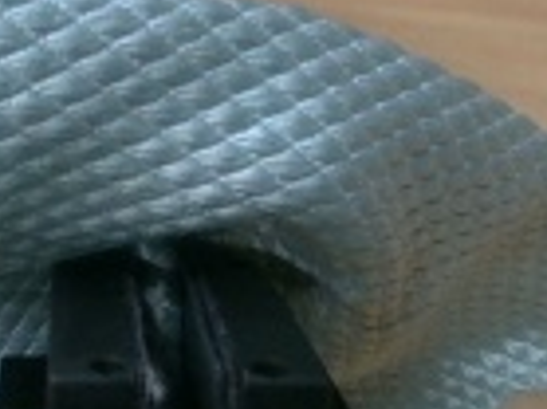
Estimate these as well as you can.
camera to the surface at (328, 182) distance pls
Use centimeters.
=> That's 9.3cm.
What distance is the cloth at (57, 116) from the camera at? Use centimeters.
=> Approximately 8.3cm.
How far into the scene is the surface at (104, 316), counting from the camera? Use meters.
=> Depth: 0.084m.
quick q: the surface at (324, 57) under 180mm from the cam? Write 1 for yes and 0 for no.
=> 1
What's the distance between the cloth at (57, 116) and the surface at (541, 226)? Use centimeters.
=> About 5.8cm.
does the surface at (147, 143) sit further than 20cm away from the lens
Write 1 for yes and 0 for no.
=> 0
